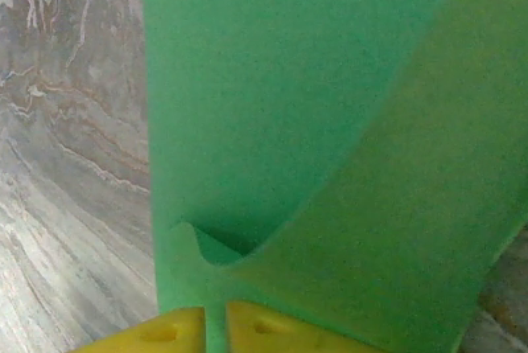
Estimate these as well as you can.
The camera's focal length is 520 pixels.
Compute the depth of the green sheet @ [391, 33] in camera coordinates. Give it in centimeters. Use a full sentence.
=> The distance between the camera and the green sheet comes out to 6.0 centimeters.
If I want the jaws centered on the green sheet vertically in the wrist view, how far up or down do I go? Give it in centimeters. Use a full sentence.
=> In the gripper's frame, the green sheet sits relative to its pointing line, up or down, at 5.7 centimeters up.
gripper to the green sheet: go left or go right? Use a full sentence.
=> Relative to the gripper, the green sheet is on the right.
